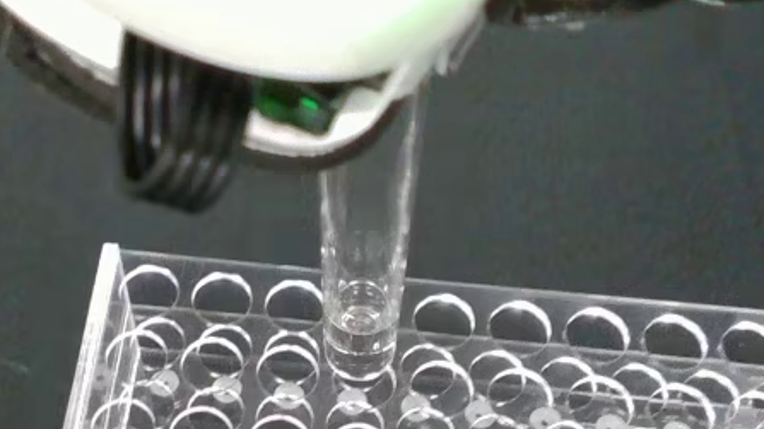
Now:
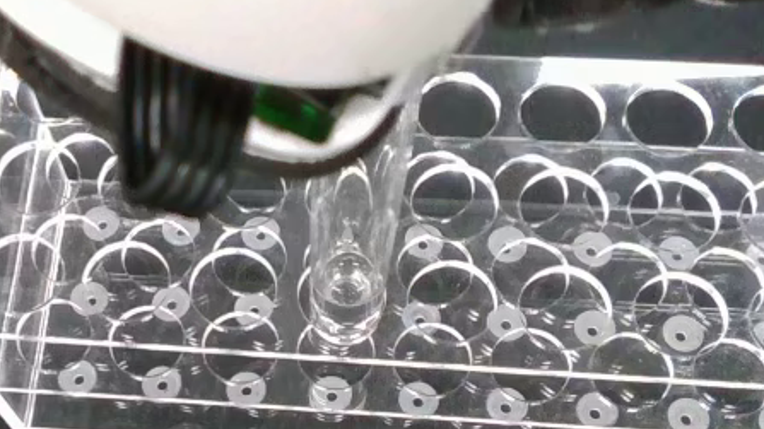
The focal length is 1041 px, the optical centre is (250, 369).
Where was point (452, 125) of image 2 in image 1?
[439, 319]
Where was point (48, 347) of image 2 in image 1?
out of view
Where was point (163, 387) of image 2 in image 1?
out of view
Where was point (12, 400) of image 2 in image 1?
out of view
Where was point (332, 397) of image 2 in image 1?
out of view
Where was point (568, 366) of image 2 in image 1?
out of view
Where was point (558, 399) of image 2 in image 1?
out of view
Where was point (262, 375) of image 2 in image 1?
out of view
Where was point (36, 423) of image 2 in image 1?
out of view
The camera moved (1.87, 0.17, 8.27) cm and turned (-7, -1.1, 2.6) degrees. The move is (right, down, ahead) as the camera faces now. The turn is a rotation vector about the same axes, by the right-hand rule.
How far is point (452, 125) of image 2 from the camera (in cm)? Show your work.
Same point in image 1: (439, 319)
Lens distortion: small
With the camera's turn undone = (439, 319) rotated by (7, 1.1, -2.6) degrees = (457, 181)
Parallax in y = 181 - 125 = 56 px
Pixels from centre = 181 - 369 = -188 px
Depth = (focal length · move down - pixels from centre · move ahead) / parallax = (1041 · 0.17 - (-188) · 8.27) / 56 = (176.97 - (-1554.76)) / 56 = 1731.73 / 56 = 30.9 cm
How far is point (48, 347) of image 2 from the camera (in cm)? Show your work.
Same point in image 1: out of view, so can't triangulate
Depth by eye ≈ 29.0 cm
